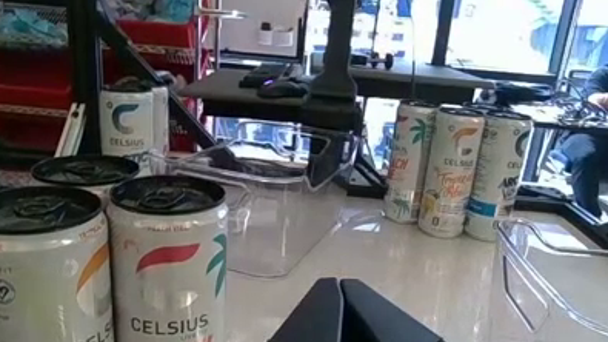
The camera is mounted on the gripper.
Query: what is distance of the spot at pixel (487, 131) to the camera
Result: 0.625m
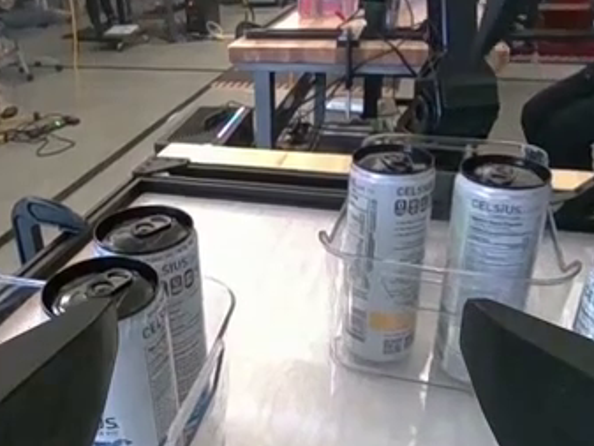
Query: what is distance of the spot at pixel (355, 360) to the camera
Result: 0.449m
